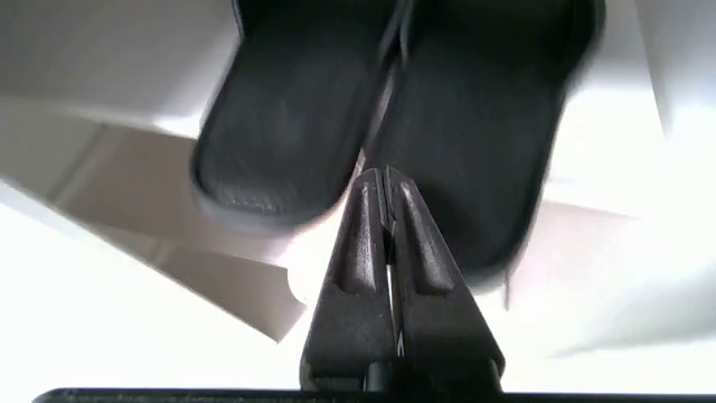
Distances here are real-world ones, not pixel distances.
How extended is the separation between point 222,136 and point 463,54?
0.119m

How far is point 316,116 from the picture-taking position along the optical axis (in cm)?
16.8

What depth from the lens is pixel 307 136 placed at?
0.537 ft

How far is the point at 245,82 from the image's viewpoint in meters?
0.181

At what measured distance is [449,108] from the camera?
16.0cm

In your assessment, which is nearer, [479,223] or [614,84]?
[479,223]

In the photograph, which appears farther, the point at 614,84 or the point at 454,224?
the point at 614,84

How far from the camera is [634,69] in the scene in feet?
0.654

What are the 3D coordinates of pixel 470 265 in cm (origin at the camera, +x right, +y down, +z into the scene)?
(4.1, 2.4, 13.0)

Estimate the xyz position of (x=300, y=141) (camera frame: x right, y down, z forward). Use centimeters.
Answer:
(-2.4, -2.5, 16.3)

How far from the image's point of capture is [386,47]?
18.3 cm

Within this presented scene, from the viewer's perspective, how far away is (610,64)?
8.02 inches

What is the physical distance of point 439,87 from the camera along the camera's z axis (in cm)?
16.5

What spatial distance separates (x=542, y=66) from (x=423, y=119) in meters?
0.066

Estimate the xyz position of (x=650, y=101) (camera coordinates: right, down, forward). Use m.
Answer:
(0.157, -0.051, 0.193)

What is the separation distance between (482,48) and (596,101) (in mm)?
74

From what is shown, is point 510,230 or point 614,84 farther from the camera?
point 614,84

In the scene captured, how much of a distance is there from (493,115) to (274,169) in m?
0.097

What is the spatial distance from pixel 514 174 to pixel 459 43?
0.241 feet

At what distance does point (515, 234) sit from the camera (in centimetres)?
13.6

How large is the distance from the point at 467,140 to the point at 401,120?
0.029 m
